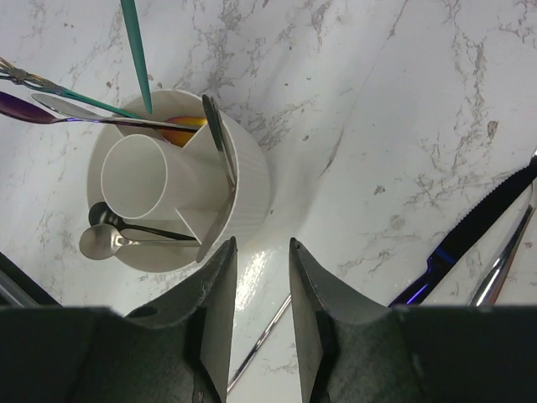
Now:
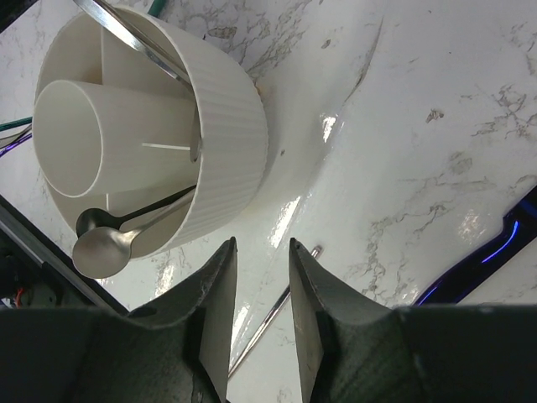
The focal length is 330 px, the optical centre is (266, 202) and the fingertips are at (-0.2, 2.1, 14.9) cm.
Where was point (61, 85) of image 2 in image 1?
[139, 137]
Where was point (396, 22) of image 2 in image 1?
[352, 128]
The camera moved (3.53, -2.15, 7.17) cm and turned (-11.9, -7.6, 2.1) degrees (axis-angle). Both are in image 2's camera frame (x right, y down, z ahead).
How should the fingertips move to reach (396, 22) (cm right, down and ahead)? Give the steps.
Match in image 1: (352, 128)
Lens distortion: small, but there's too little parallax to triangulate reliably
Estimated depth: about 19.9 cm
Right of the camera: about 7.9 cm
Down from the camera: about -11.0 cm
Offset = (right, down, depth) - fingertips = (7.9, -11.0, 19.9) - (-0.2, 2.1, 14.9) = (8.1, -13.1, 5.0) cm
Between the fingers? no
